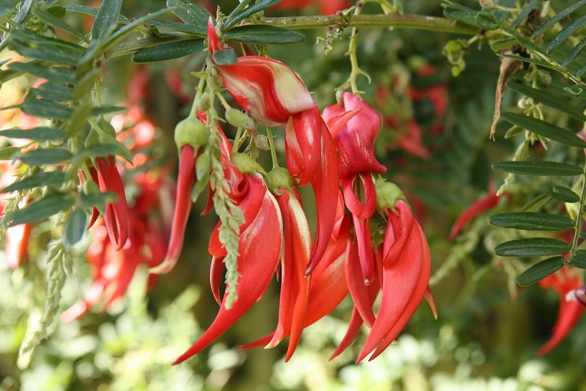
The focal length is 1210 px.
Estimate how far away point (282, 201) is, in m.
0.32
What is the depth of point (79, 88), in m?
0.30
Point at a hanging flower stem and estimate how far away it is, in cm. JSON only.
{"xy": [272, 147], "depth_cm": 32.5}
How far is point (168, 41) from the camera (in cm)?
33.9
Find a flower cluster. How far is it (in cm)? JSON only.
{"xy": [280, 223], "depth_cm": 31.7}
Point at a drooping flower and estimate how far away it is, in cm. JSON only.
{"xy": [300, 120], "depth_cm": 32.3}
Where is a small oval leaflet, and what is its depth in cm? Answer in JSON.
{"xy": [538, 168], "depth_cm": 36.4}
